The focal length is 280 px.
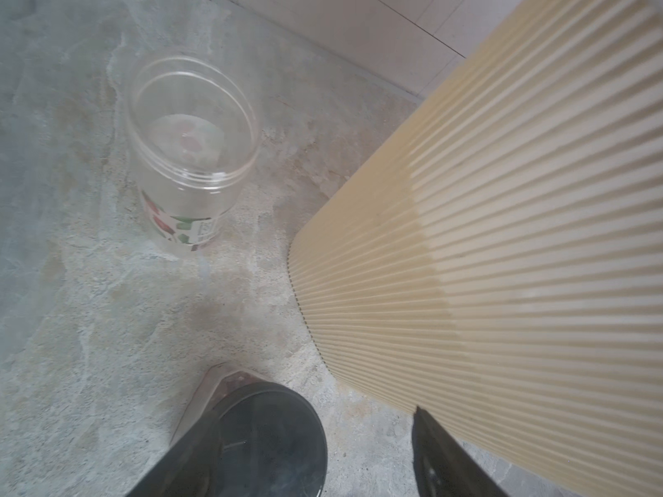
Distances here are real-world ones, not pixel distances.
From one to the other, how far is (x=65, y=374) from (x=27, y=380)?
0.02 metres

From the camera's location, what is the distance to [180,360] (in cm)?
23.7

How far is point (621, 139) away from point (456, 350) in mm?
101

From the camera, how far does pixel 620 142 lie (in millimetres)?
89

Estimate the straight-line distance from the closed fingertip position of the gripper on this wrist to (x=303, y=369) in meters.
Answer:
0.21

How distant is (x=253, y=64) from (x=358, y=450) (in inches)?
17.53

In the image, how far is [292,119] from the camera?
0.36m

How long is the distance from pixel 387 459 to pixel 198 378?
0.23m

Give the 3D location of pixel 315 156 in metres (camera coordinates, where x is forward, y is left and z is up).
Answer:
(0.366, 0.023, 0.111)

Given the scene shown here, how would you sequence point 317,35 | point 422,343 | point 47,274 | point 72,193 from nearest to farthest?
1. point 422,343
2. point 47,274
3. point 72,193
4. point 317,35

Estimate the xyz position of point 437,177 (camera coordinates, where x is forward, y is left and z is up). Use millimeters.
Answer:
(135, -50, 31)

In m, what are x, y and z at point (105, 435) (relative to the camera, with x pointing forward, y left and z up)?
(0.199, 0.174, -0.135)

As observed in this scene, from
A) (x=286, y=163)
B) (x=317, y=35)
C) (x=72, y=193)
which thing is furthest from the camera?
(x=317, y=35)

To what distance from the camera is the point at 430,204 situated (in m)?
0.14

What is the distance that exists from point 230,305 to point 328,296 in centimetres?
10.1

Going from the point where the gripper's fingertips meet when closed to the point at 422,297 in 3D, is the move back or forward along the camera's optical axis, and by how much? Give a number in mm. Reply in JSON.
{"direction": "forward", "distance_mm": 64}

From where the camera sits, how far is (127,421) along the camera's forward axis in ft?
0.68

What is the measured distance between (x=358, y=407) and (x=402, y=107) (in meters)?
0.43

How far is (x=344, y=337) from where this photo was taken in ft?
0.80

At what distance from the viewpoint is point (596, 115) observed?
3.61 inches

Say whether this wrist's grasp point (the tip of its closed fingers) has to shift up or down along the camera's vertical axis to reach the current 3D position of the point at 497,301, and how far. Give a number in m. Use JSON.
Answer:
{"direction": "up", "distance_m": 0.032}

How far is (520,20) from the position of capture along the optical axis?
103mm

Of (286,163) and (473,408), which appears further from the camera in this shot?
(286,163)

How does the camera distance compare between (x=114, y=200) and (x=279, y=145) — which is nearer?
(x=114, y=200)

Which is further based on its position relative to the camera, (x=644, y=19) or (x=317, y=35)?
(x=317, y=35)

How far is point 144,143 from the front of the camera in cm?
12.1

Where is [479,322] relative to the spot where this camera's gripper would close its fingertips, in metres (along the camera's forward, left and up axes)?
(0.041, -0.074, 0.021)
